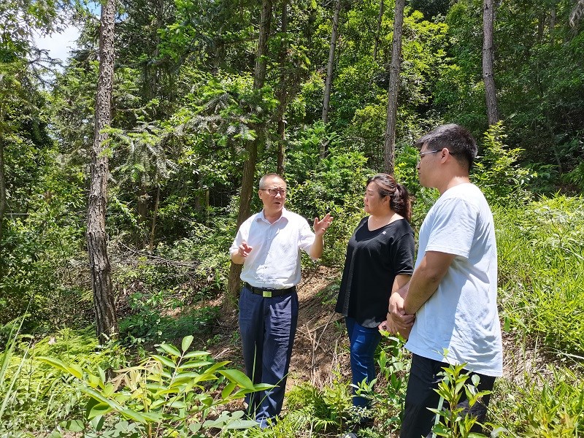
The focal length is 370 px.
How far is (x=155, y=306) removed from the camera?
6.75 metres

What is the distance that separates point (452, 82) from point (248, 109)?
1139 cm

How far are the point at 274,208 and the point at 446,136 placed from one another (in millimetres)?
1753

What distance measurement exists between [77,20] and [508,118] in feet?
35.4

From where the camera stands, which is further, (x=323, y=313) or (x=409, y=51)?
(x=409, y=51)

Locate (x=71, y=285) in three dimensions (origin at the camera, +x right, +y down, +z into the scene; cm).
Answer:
(-407, 122, 689)

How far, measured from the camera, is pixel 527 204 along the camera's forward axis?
18.8ft

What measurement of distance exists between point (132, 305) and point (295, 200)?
3538 millimetres

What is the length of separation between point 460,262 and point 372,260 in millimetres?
1170

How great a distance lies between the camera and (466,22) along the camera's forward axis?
13.8 metres

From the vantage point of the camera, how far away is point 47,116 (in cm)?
1046

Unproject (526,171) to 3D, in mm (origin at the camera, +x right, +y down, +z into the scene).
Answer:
(3537, -710, 5625)

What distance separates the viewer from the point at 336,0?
12.7m

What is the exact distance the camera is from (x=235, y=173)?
7.15 meters

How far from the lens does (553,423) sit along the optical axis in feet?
6.06

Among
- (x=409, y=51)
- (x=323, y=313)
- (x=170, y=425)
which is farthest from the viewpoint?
(x=409, y=51)

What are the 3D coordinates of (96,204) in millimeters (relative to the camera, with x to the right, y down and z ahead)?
(-2855, -208, 5457)

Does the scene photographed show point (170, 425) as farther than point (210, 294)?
No

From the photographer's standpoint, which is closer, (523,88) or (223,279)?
(223,279)

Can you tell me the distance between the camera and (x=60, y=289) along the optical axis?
6566 millimetres

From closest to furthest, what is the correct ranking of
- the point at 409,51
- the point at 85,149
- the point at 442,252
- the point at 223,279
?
the point at 442,252 → the point at 223,279 → the point at 85,149 → the point at 409,51

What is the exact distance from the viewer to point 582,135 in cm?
971

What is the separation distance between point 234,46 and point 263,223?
3.96 meters
